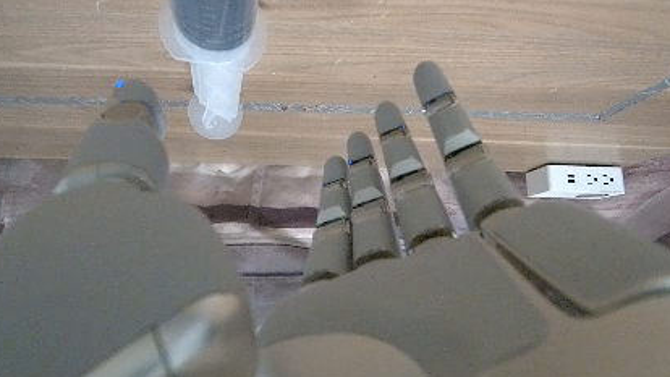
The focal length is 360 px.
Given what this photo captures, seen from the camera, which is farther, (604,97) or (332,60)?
(604,97)

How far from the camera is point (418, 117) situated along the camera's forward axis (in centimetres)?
43.2

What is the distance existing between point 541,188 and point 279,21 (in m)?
0.567

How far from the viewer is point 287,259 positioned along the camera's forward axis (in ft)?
2.028

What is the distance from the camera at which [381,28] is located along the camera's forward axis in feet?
0.888

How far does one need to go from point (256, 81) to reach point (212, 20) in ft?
0.565

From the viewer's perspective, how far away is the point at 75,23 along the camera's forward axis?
0.276 metres

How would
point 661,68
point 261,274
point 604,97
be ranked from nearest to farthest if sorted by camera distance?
point 661,68 → point 604,97 → point 261,274

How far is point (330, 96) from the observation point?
0.382m

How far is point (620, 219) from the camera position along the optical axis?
0.680m

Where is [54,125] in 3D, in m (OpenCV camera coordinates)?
(-0.373, -0.077, 0.489)

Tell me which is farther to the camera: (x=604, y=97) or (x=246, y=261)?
(x=246, y=261)

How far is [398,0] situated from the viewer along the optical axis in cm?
24.0

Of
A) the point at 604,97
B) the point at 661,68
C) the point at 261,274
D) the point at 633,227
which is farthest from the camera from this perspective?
the point at 633,227

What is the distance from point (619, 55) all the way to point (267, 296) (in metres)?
0.526

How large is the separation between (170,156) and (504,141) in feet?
1.754

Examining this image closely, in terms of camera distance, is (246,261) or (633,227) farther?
(633,227)

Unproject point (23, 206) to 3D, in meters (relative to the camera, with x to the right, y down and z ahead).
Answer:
(-0.546, 0.028, 0.649)

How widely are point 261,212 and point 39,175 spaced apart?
403 mm

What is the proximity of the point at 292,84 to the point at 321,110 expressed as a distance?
65 mm

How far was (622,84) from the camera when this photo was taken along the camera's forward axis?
345mm

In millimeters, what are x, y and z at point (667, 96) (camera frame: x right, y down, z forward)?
(346, -88, 363)

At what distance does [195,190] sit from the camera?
2.126 feet
